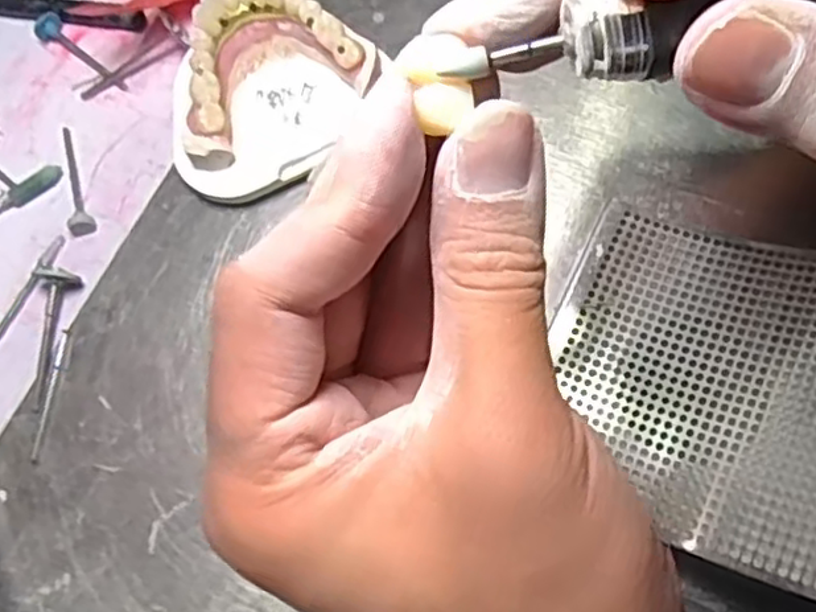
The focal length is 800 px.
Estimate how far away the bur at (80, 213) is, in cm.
28.9
